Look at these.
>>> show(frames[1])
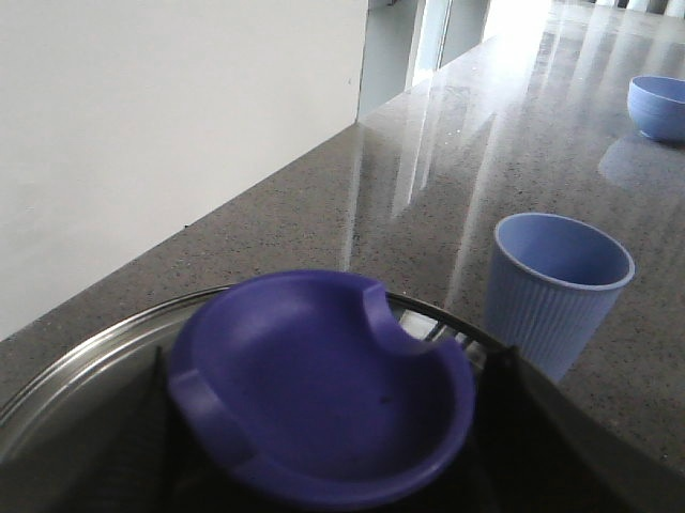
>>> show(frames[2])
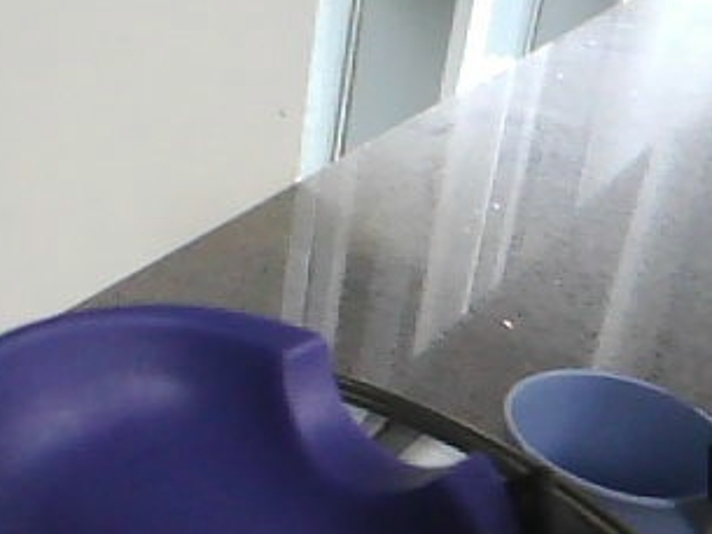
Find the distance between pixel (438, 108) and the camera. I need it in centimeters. ~103.4 centimeters
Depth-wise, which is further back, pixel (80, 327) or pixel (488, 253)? pixel (488, 253)
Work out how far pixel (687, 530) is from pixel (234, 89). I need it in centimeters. ~42.4 centimeters
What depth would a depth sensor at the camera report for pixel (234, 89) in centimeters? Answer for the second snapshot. ~73.9 centimeters
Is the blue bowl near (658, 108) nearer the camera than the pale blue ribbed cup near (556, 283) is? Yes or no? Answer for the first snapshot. no
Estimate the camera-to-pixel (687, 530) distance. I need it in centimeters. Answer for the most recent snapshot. ~42.0 centimeters
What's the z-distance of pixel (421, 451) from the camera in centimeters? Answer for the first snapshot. ~9.2 centimeters
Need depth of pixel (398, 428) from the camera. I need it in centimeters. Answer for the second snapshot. ~20.3 centimeters
